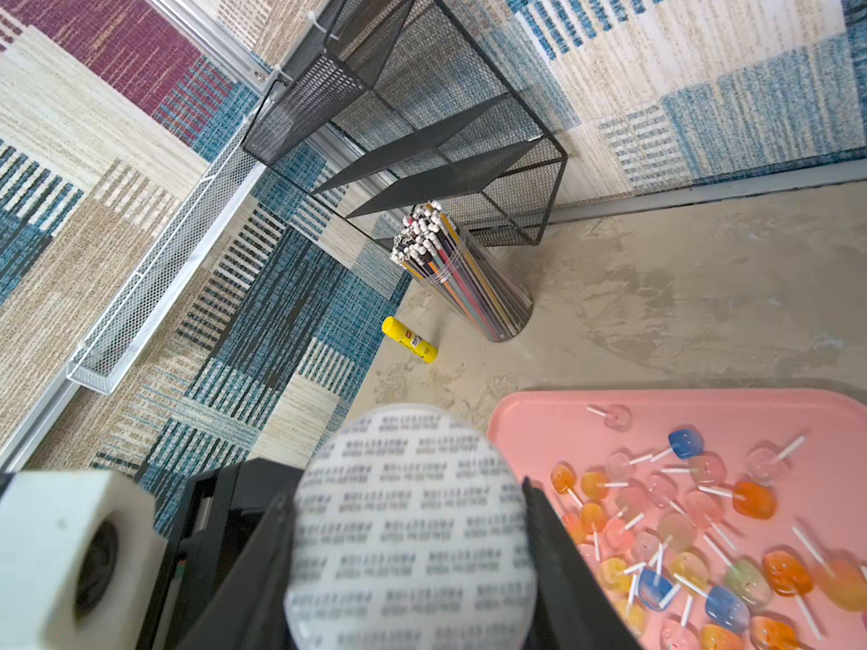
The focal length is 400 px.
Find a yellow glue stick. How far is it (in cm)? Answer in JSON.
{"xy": [410, 341], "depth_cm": 59.5}
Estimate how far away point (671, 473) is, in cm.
32.1
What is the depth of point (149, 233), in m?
0.607
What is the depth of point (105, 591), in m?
0.088
